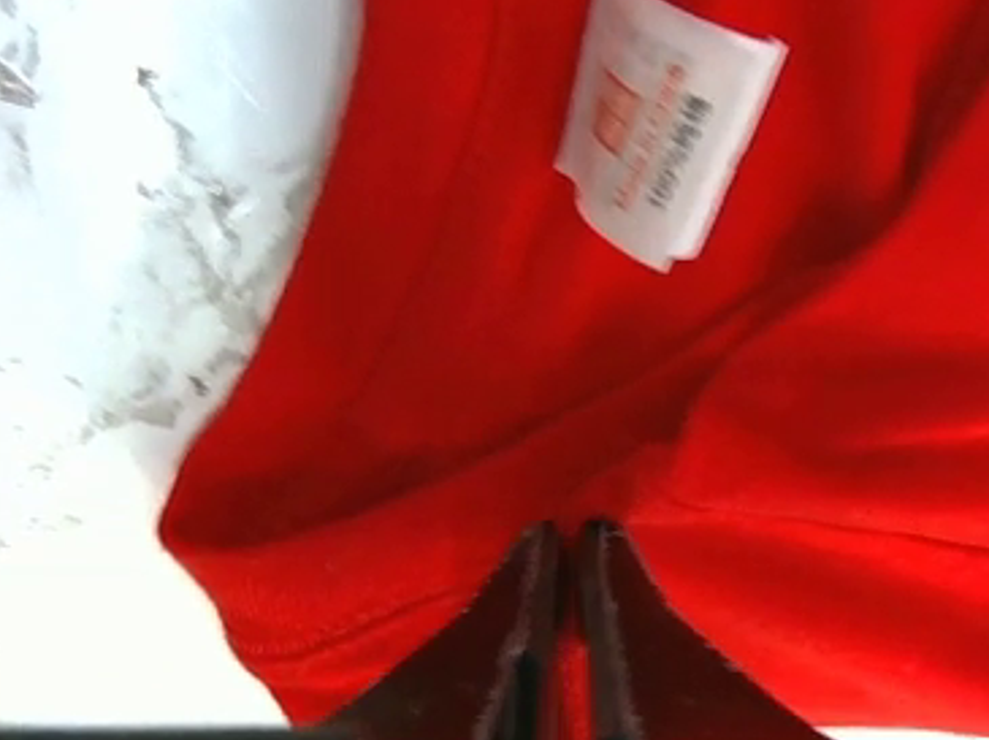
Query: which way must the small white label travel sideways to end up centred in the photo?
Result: left
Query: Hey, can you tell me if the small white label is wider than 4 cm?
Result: no
